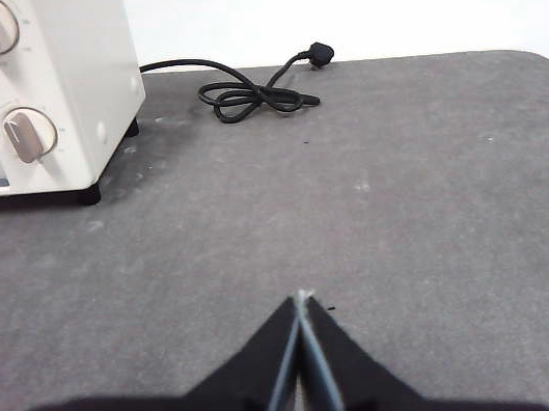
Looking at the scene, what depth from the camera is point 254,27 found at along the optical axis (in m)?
0.715

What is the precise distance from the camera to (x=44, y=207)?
0.418 meters

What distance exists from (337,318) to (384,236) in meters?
0.093

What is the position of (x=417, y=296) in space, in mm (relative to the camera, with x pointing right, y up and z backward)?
(93, -59, -297)

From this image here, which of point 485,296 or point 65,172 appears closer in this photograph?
point 485,296

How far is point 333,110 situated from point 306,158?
130 mm

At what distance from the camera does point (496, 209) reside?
372 millimetres

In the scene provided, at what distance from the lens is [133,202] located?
1.368ft

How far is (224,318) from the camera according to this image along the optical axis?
292mm

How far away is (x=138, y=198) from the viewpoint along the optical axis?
42.2 cm

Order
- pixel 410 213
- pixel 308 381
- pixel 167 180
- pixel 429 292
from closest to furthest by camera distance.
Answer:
pixel 308 381
pixel 429 292
pixel 410 213
pixel 167 180

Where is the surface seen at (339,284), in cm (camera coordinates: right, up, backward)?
(4.4, -5.4, -31.1)

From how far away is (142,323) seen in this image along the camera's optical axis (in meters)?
0.294

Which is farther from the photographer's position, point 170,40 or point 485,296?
point 170,40

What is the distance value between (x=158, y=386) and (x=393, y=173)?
0.280 m

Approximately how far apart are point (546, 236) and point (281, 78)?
450mm

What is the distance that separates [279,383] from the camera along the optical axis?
0.084 meters

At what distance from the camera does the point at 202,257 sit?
0.345 metres

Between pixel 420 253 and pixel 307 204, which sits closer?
pixel 420 253

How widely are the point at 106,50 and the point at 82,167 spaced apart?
0.127 meters

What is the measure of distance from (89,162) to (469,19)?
61.1cm

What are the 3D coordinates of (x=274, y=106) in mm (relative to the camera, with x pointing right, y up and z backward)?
(0, 118, -562)

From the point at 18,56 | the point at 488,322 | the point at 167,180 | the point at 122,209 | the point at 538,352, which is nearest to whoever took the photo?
the point at 538,352
